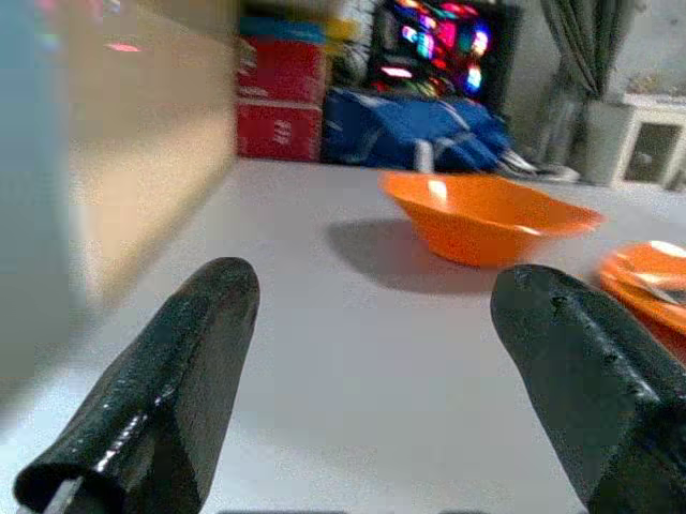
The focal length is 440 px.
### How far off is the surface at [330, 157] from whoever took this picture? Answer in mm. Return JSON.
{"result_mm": 906}

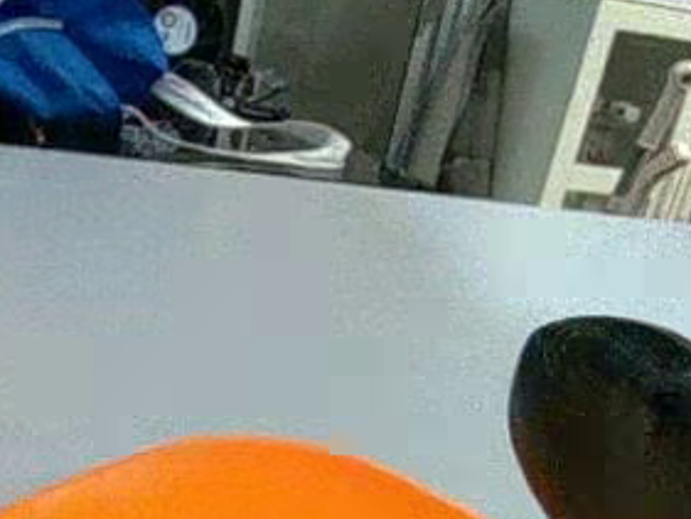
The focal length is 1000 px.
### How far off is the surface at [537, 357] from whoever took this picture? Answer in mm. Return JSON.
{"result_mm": 103}

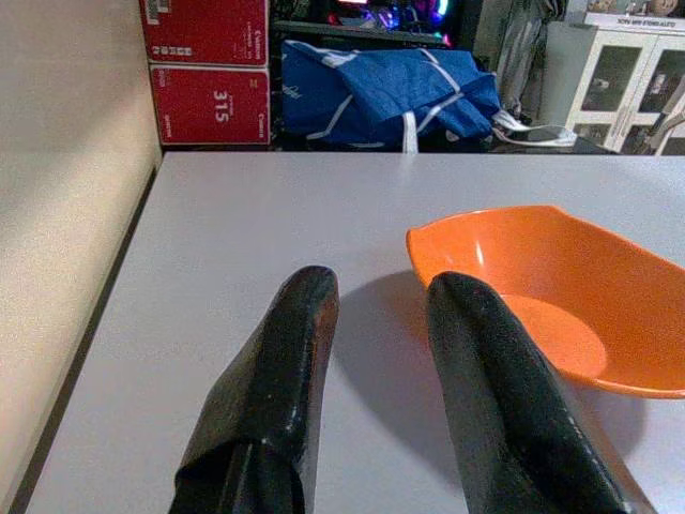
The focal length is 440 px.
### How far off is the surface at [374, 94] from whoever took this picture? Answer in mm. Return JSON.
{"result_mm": 628}

